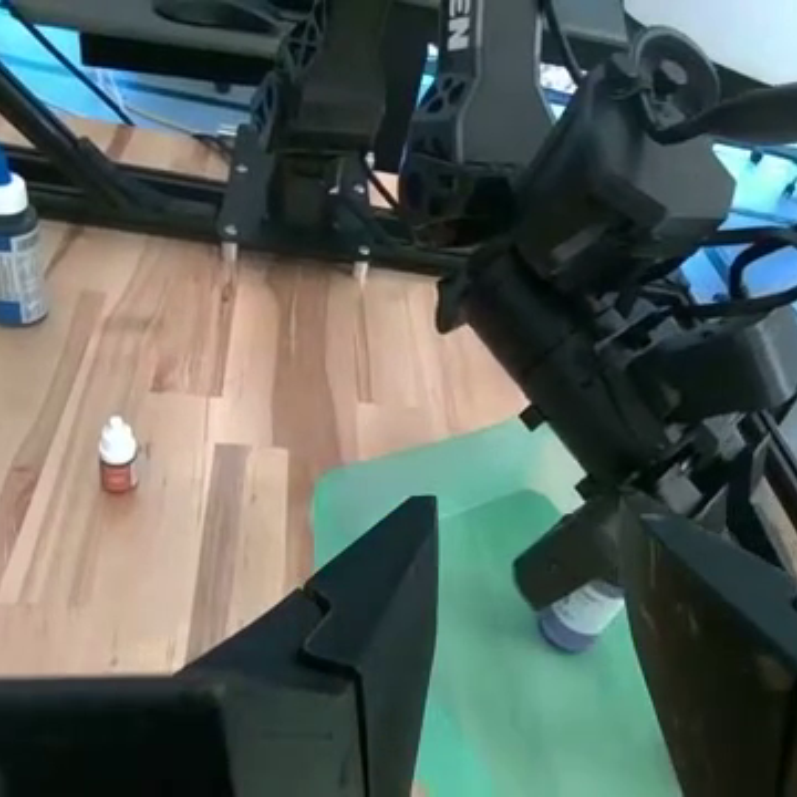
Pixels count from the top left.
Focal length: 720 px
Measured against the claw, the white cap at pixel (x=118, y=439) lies left.
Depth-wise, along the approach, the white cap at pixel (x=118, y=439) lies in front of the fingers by 24.7 centimeters.
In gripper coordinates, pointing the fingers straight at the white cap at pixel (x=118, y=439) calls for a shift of 19.3 centimeters left and 9.4 centimeters down.
